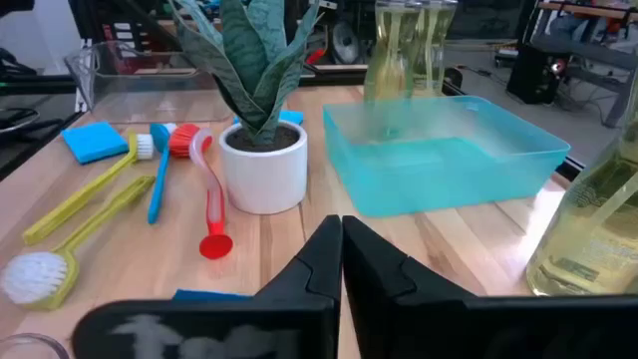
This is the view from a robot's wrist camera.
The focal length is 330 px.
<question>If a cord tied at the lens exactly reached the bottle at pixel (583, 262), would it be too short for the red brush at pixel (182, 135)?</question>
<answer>yes</answer>
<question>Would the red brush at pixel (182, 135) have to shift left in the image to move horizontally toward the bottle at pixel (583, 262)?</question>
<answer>no</answer>
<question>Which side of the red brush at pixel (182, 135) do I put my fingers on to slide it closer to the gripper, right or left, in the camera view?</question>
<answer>left</answer>
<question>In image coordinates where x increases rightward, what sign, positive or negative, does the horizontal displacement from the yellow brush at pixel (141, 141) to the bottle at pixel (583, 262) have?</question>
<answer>positive</answer>
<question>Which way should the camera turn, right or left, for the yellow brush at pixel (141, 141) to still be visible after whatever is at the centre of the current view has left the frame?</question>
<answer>left</answer>
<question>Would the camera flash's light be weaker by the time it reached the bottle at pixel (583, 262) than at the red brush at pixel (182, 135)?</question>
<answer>no</answer>
